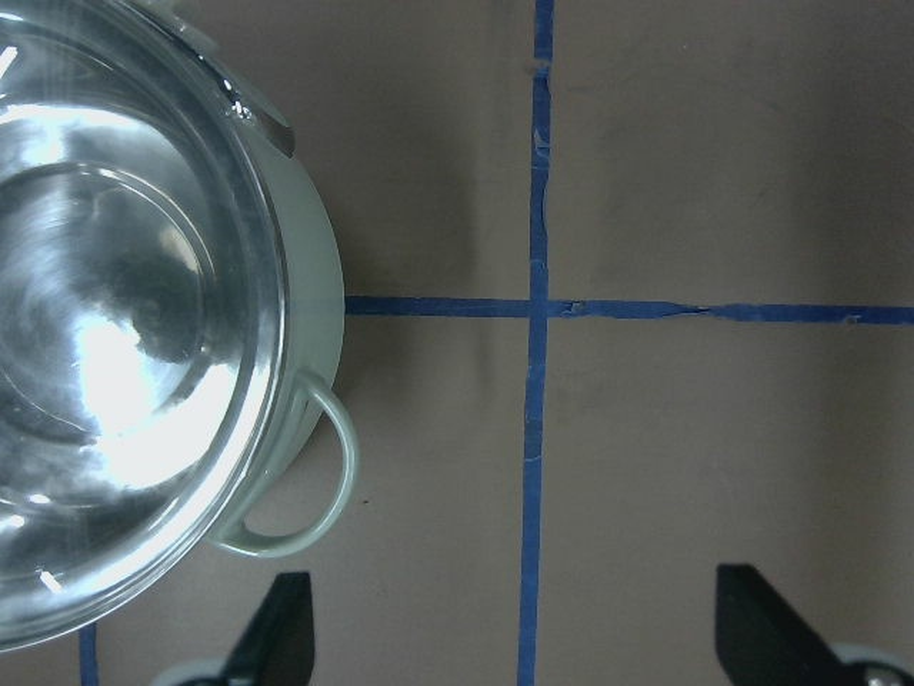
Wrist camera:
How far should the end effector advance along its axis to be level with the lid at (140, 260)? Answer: 15.9 cm.
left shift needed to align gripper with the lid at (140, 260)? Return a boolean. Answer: True
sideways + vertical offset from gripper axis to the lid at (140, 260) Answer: Left: 16.3 cm, then up: 8.3 cm.
